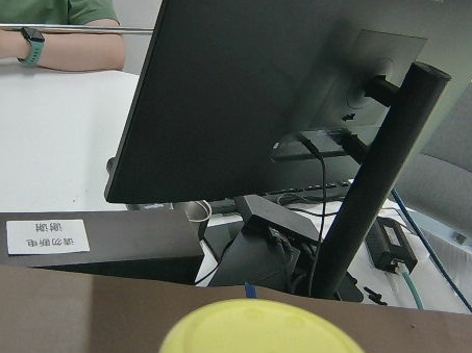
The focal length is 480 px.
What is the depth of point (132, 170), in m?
0.46
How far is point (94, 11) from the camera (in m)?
1.10
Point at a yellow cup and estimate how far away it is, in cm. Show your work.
Position in the image: (252, 342)
Edge pixels: (163, 343), (354, 343)
Span in pixels = 354 - 163 = 191 px
Real span ≈ 5.4 cm
Depth = focal length · real span / span in pixels = 480 · 5.4 / 191 = 13.6 cm
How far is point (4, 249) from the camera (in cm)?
47.3
